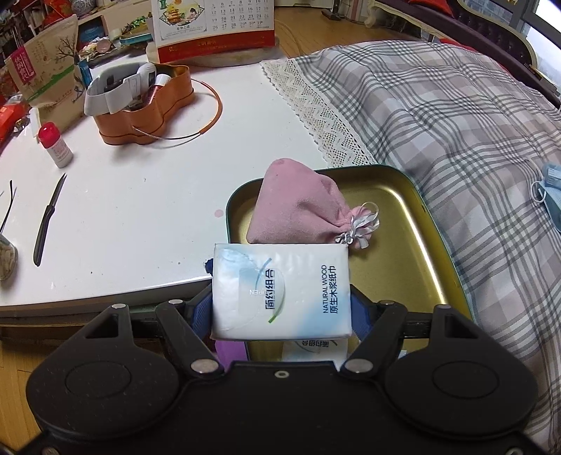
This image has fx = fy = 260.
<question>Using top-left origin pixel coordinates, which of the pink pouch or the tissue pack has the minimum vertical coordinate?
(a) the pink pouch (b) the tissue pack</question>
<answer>a</answer>
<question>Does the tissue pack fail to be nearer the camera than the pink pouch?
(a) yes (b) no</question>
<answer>b</answer>
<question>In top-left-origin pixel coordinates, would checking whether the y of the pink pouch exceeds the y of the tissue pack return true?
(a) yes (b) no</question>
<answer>b</answer>
